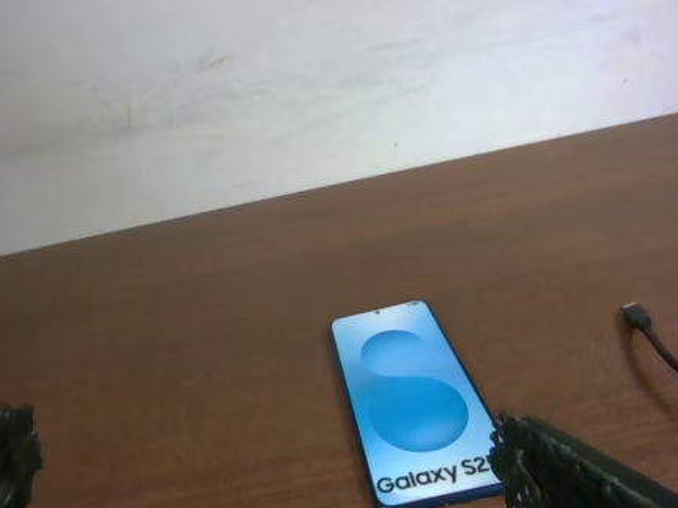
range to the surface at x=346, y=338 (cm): 37.0
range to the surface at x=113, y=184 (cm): 58.5
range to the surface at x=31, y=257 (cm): 58.4
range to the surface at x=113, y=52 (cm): 51.5
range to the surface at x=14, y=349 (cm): 42.3
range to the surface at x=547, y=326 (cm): 36.0
